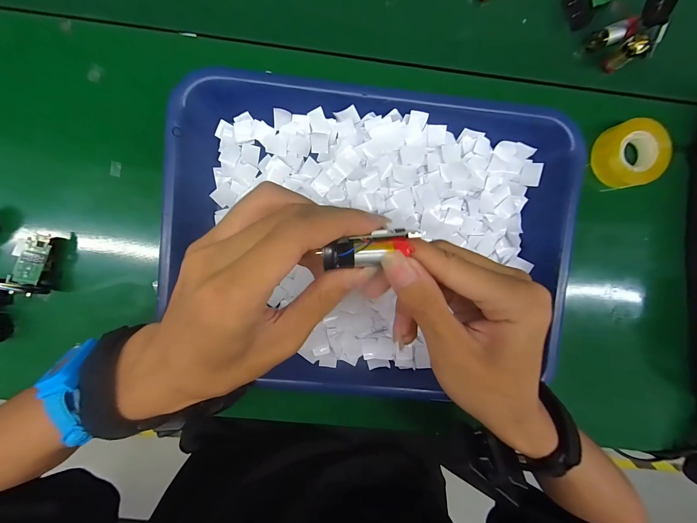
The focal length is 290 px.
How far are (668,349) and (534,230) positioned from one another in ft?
0.686

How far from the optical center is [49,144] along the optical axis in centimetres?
42.5

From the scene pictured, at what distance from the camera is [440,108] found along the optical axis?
236 millimetres

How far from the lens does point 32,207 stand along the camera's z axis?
16.70 inches

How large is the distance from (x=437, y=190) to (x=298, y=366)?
7.62 inches

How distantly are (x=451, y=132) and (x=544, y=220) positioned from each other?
0.113 m

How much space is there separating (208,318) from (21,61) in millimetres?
509

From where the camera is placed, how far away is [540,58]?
29.0 centimetres

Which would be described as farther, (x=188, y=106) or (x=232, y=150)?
(x=232, y=150)

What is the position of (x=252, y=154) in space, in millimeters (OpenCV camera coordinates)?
(-85, -95, 260)

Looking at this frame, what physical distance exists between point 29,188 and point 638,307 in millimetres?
762

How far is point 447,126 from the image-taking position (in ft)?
0.811

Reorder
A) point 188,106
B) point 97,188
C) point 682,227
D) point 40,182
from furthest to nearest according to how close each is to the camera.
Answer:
point 97,188, point 40,182, point 682,227, point 188,106

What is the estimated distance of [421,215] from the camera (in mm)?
244

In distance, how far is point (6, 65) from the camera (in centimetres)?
35.4

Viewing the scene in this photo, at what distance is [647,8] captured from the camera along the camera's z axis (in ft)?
0.793

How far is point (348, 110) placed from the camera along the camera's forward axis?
23.8cm

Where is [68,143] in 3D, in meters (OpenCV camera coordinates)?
(-0.423, -0.178, 0.443)

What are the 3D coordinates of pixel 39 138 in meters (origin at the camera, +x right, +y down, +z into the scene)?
(-0.433, -0.173, 0.411)

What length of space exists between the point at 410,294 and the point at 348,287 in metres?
0.032

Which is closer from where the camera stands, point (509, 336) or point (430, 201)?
point (509, 336)

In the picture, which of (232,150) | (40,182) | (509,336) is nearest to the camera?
(509,336)
